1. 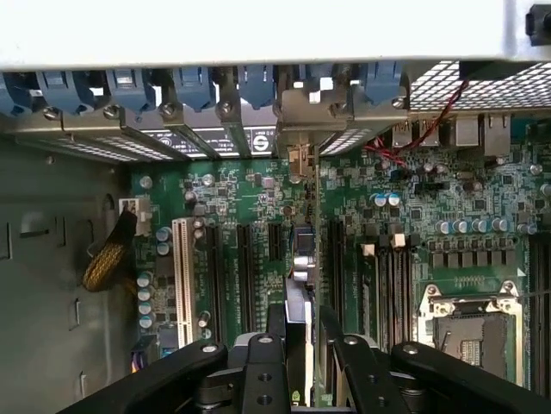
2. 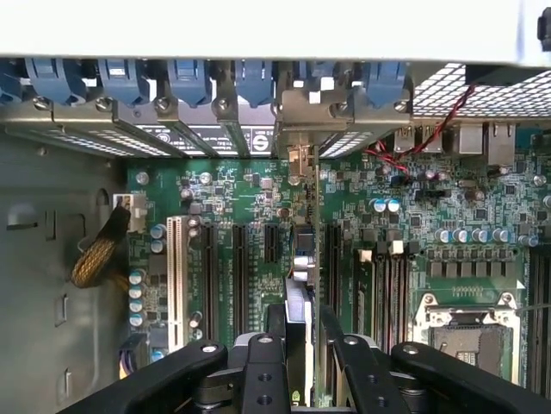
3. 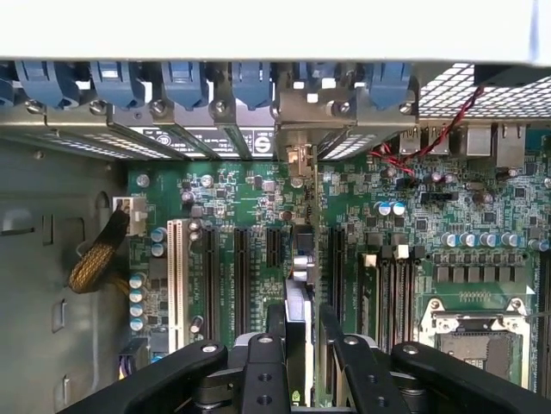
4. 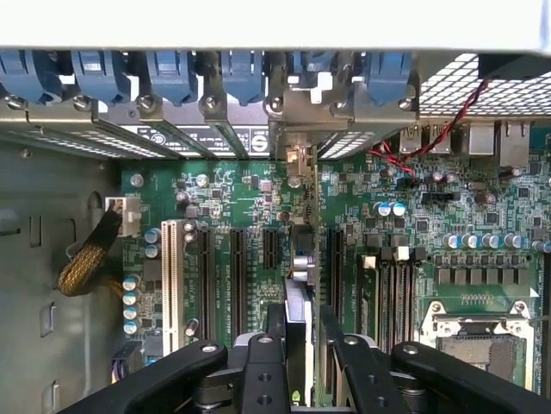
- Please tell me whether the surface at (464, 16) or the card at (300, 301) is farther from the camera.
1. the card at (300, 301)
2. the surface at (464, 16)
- 1
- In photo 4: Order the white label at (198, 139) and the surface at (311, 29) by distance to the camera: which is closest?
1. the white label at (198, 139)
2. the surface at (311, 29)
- 2
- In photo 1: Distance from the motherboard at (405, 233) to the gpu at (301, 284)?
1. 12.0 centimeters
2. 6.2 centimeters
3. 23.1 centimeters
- 1
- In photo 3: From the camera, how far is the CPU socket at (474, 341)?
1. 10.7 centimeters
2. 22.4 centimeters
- 2
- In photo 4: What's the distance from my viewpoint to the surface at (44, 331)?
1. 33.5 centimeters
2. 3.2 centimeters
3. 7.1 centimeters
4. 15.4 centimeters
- 4
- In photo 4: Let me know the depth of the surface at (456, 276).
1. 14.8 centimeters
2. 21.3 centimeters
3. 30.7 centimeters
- 2
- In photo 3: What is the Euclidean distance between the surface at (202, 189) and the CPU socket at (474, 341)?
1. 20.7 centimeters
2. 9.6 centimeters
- 1
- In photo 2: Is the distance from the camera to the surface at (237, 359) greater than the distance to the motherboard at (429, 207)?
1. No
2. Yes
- 1
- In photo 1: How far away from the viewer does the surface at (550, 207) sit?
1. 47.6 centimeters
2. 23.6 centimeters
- 2
